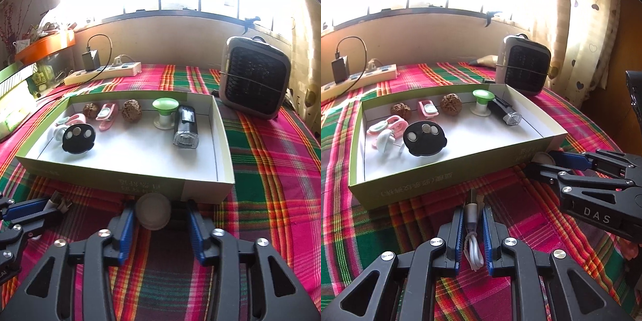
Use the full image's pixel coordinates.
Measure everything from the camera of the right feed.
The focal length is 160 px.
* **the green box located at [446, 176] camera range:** 125 mm
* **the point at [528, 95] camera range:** 341 mm
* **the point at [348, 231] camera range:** 88 mm
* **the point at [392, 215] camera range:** 110 mm
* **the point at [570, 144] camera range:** 237 mm
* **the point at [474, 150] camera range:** 179 mm
